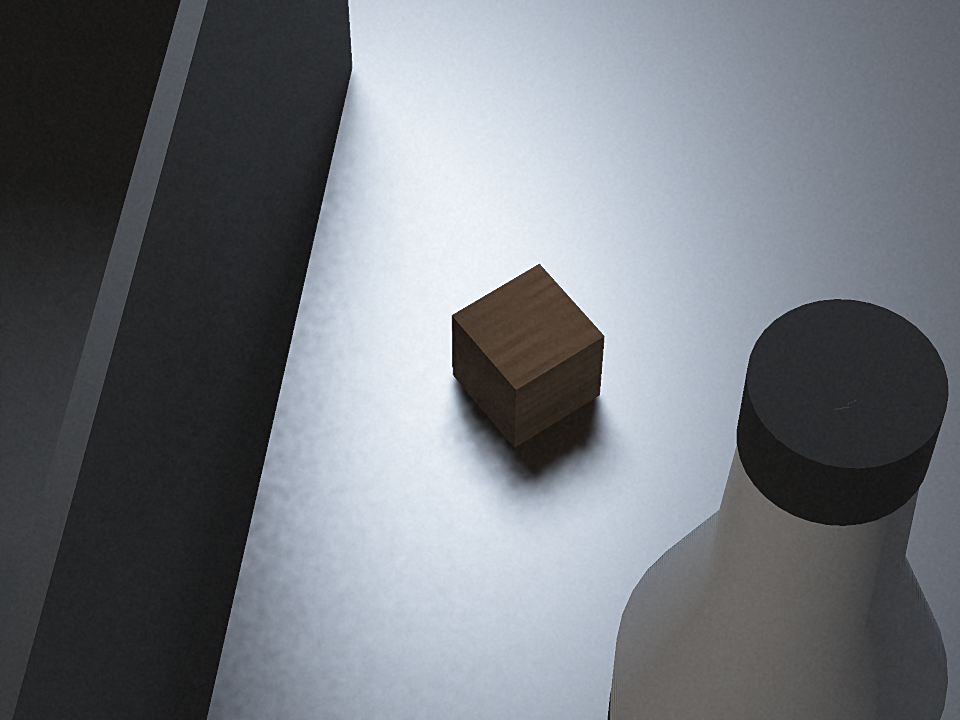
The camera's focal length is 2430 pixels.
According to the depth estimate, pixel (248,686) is 58.7 centimetres from the camera.
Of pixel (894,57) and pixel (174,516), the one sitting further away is pixel (894,57).
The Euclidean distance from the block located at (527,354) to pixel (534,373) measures 0.6 centimetres.
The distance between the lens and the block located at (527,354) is 60.7 centimetres.
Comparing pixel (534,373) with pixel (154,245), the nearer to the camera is pixel (154,245).
